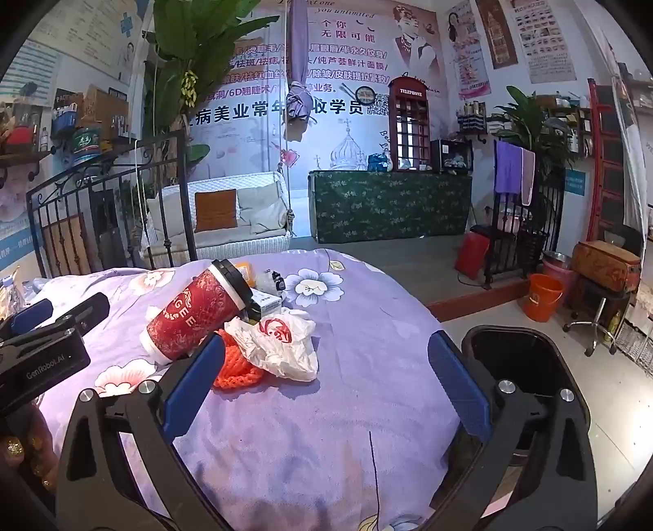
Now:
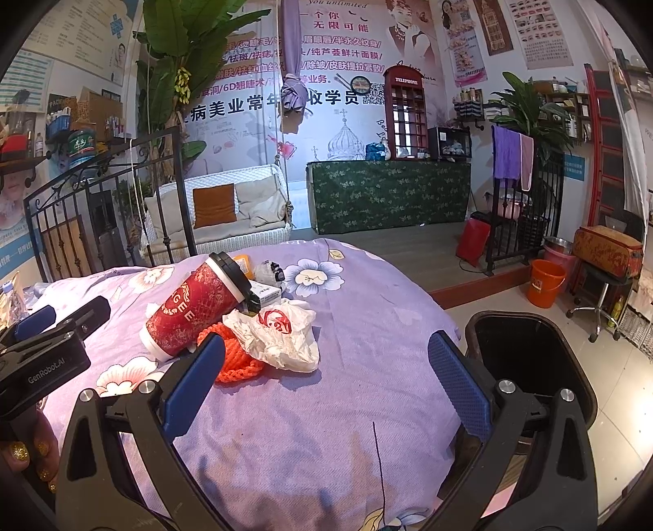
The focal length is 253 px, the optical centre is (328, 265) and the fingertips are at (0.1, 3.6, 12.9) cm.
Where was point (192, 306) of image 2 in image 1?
[193, 312]
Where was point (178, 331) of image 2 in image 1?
[179, 336]
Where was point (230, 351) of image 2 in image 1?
[231, 357]
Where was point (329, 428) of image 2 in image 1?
[327, 437]
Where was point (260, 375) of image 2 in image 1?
[260, 383]
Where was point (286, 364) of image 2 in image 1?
[286, 373]
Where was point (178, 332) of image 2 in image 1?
[179, 337]
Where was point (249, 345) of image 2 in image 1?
[251, 353]
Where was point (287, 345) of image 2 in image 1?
[287, 354]
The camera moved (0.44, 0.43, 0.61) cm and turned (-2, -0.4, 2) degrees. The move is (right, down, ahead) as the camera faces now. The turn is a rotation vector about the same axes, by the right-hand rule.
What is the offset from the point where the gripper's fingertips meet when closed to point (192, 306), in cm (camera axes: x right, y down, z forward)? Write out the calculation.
Match in image 1: (193, 312)
Lens distortion: too large to triangulate
Depth: about 29.9 cm
Right of the camera: about -18.2 cm
Down from the camera: about 5.5 cm
From the fingertips = (right, down, depth) - fingertips = (-18.2, 5.5, 29.9) - (0.1, 3.6, 12.9) = (-18.3, 1.9, 17.0) cm
If I closed now, would that point be between the fingertips? no
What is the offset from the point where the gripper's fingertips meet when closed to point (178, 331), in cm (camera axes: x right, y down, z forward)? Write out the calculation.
Match in image 1: (179, 336)
Lens distortion: too large to triangulate
Depth: about 28.9 cm
Right of the camera: about -20.2 cm
Down from the camera: about 8.8 cm
From the fingertips = (right, down, depth) - fingertips = (-20.2, 8.8, 28.9) - (0.1, 3.6, 12.9) = (-20.3, 5.2, 16.0) cm
If I closed now, would that point be between the fingertips? no
